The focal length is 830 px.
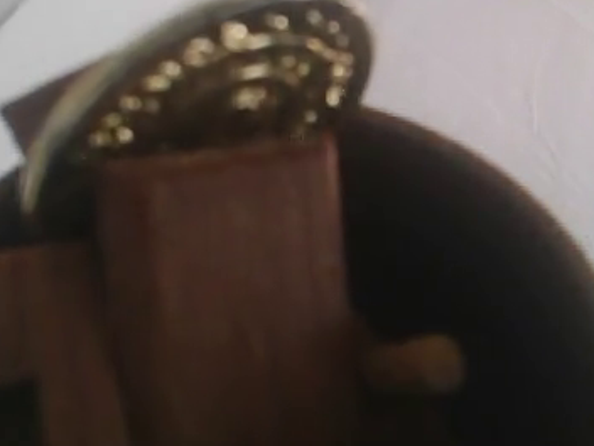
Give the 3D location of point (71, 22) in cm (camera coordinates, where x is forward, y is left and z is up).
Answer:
(43.0, 11.9, 10.6)

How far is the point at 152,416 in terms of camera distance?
6.9 centimetres

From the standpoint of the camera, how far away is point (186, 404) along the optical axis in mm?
69

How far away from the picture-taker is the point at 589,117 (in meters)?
0.934

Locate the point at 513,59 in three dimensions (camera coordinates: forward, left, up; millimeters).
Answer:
(958, -248, 187)

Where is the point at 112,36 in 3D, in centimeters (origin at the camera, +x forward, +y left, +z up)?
(48.1, 10.9, 11.0)

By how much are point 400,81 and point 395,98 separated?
2.6 centimetres

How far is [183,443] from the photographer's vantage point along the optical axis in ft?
0.226

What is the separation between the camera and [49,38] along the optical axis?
0.422 metres

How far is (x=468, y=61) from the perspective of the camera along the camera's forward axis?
935mm

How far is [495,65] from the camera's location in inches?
37.19

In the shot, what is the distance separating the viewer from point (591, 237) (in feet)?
2.771

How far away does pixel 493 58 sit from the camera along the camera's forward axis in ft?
3.117
